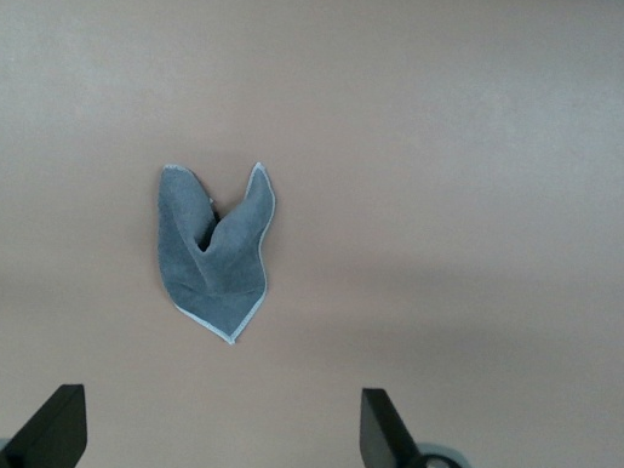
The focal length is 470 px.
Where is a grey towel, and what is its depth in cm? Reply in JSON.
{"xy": [211, 263], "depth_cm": 47.6}
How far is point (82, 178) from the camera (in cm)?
54.9
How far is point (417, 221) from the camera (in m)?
0.559
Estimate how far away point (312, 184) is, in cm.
55.2
